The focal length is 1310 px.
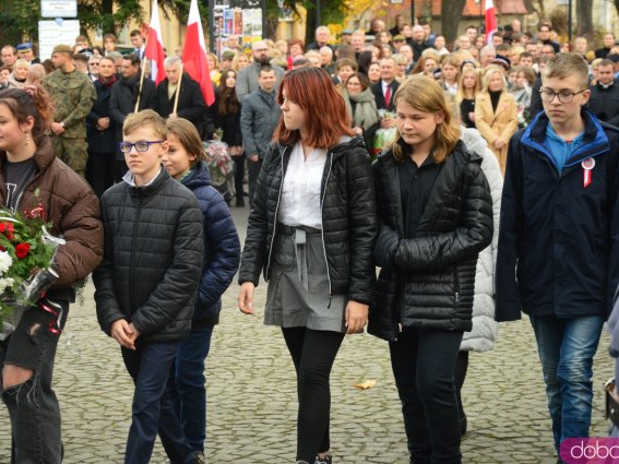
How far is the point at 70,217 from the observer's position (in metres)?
5.50

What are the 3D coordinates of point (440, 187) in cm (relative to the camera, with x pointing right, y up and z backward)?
(56, 19, -562)

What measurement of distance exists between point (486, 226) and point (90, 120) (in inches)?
477

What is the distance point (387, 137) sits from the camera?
53.1 feet

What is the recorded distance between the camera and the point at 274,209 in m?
5.73

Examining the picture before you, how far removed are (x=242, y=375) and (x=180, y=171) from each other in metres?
2.17

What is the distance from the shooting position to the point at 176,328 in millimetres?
5599

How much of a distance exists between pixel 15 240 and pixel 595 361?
4.38 meters

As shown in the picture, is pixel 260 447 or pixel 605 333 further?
pixel 605 333

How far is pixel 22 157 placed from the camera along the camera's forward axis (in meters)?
5.58

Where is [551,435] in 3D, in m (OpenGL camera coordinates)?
(1.24, -1.04, -6.70)

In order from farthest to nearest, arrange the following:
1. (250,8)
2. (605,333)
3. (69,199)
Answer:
(250,8) → (605,333) → (69,199)

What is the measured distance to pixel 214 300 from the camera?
606cm

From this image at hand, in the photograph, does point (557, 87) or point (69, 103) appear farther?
point (69, 103)

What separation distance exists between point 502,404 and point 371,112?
933cm

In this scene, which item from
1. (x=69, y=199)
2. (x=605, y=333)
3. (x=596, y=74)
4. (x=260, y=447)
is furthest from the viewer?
(x=596, y=74)

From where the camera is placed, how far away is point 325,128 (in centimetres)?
567

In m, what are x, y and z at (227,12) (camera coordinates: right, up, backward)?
(-1.34, 3.59, -21.48)

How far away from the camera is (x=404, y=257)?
5548mm

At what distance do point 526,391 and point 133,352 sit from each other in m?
2.80

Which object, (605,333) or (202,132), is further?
(202,132)

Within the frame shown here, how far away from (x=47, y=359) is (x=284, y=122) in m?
1.44

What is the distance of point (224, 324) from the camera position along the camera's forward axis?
9.83 metres
